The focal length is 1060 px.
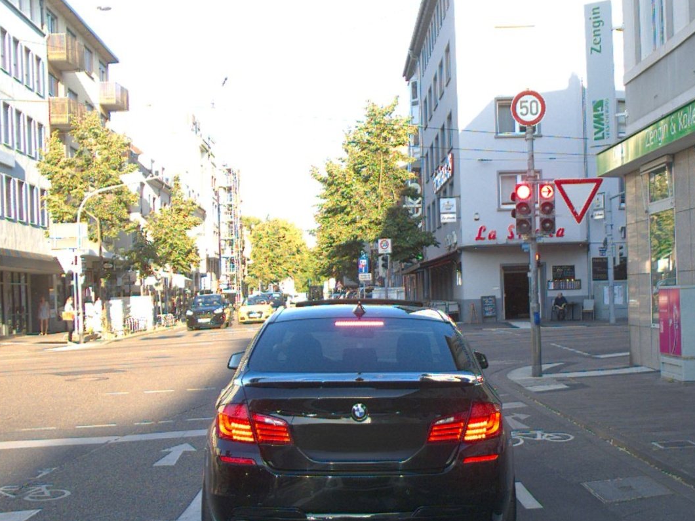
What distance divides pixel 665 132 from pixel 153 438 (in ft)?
27.5

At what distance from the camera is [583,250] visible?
1844 inches

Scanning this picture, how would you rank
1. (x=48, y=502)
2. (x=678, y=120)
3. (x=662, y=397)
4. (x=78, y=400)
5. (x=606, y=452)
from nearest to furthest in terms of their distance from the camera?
(x=48, y=502)
(x=606, y=452)
(x=662, y=397)
(x=678, y=120)
(x=78, y=400)

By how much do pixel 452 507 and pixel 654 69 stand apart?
44.5ft

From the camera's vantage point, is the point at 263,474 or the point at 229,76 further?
the point at 229,76

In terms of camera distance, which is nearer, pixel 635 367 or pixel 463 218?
pixel 635 367

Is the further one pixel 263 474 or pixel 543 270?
pixel 543 270

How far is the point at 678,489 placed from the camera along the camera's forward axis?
303 inches

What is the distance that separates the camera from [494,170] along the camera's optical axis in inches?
1845

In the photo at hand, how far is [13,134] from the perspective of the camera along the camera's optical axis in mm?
47770

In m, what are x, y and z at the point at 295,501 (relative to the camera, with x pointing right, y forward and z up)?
(-0.27, 5.45, -1.19)

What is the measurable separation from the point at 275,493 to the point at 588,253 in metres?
42.8

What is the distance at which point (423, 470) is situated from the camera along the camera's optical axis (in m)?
5.46

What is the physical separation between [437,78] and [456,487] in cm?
5148

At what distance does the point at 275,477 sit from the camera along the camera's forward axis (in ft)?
18.1

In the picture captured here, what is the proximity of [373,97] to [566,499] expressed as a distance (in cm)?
4322

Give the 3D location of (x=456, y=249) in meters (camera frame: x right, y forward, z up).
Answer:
(5.07, 49.45, 0.48)

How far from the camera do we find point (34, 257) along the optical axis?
1974 inches

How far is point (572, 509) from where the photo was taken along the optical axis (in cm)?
740

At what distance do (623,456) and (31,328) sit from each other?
143 feet

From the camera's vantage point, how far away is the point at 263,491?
18.0 ft

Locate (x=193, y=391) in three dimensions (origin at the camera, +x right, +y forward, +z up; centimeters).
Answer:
(-249, 1719, -203)

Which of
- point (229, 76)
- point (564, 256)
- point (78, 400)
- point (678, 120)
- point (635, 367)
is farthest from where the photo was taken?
point (564, 256)
